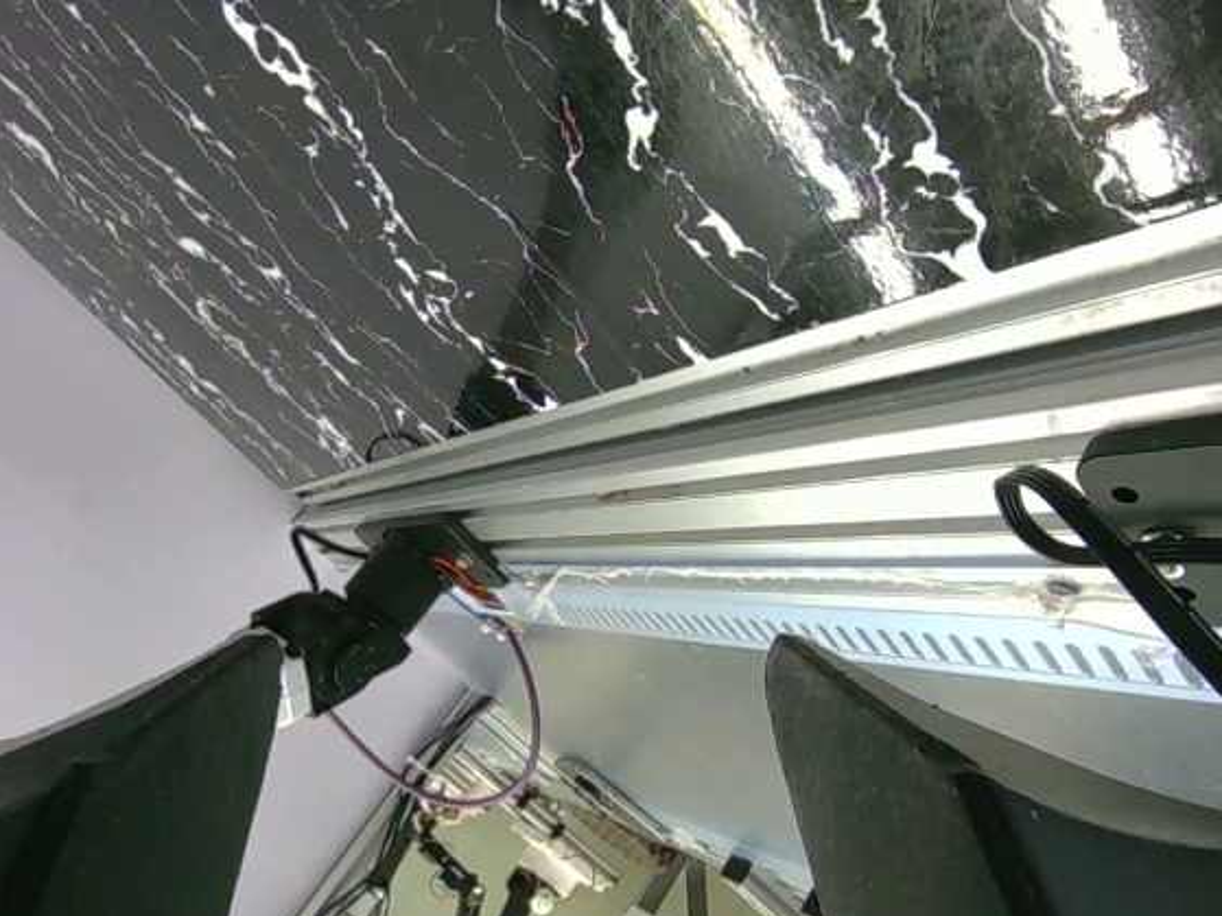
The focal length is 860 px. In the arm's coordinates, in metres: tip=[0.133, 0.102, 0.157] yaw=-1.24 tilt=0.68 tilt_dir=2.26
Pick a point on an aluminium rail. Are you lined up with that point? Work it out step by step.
Aluminium rail: at (873, 438)
Spot straight below the gripper: (899, 168)
Error right in the picture: about 0.028 m (measured in the arm's xy plane; from this camera angle, the point appears left of the landing spot)
Error up in the picture: about -0.094 m
Picture right, in the arm's axes = (cos(yaw), sin(yaw)) = (cos(-1.24), sin(-1.24)) = (0.325, -0.946)
Picture up, in the arm's axes = (-sin(yaw), cos(yaw)) = (0.946, 0.325)
Move = error right * picture right + error up * picture up = 0.028 * (0.325, -0.946) + (-0.094) * (0.946, 0.325) = (-0.080, -0.057) m
Goal = tip + move = (0.133, 0.102) + (-0.080, -0.057) = (0.053, 0.045) m
Distance to move = sqrt((-0.080)^2 + (-0.057)^2) = 0.098 m
Lined up (within 0.02 m)? 0.098 >= 0.02, so no
